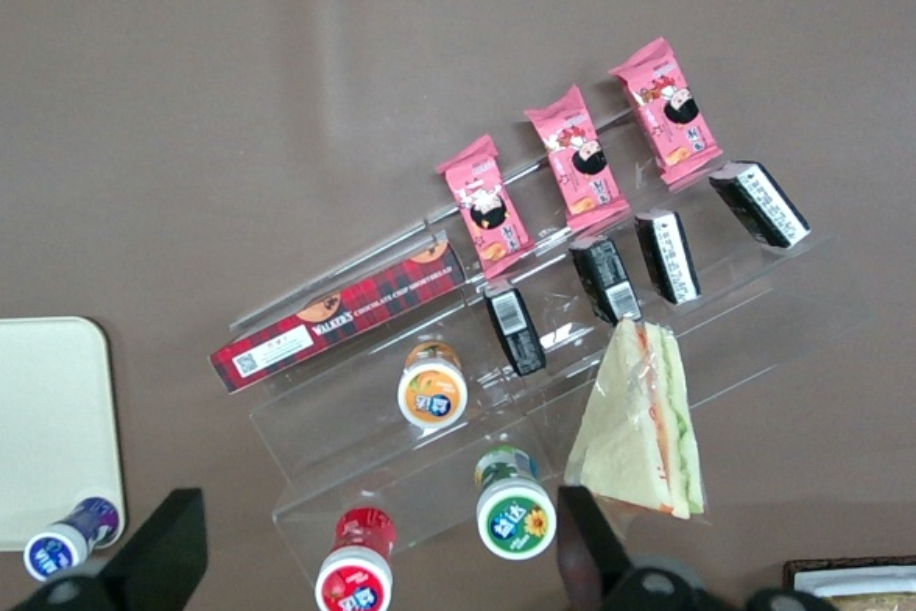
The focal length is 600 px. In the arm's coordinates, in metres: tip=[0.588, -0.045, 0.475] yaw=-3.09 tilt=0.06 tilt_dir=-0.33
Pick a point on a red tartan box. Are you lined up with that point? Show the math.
Red tartan box: at (340, 323)
Spot straight below the gripper: (442, 287)
Offset right in the image ≈ -0.087 m
Offset up in the image ≈ -0.019 m
Image right, in the arm's axes = (cos(yaw), sin(yaw)) = (cos(-3.09), sin(-3.09)) = (-0.999, -0.052)
Image up, in the arm's axes = (-sin(yaw), cos(yaw)) = (0.052, -0.999)
Move = offset right × image right + offset up × image up = -0.087 × (-0.999, -0.052) + (-0.019) × (0.052, -0.999) = (0.086, 0.024) m
Goal = tip + move = (0.588, -0.045) + (0.086, 0.024) = (0.674, -0.021) m
Distance to move = √(0.086² + 0.024²) = 0.089 m
Lined up (within 0.02 m)? 0.089 ≥ 0.02, so no
